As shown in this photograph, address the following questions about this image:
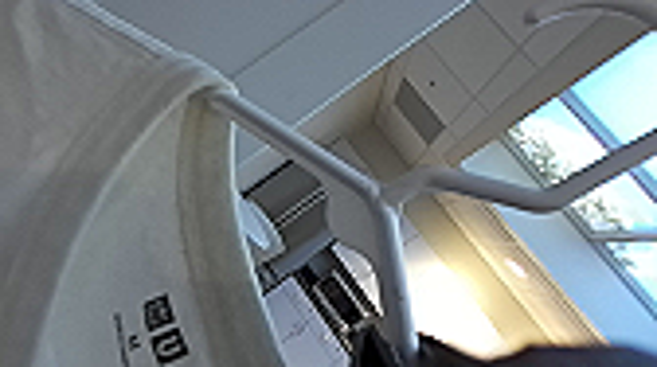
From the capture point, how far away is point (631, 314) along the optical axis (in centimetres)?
325.0

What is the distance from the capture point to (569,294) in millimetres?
3271

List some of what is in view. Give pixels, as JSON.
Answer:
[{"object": "garment", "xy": [95, 212]}, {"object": "hanger", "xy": [291, 134]}]

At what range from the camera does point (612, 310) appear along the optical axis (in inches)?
128.05
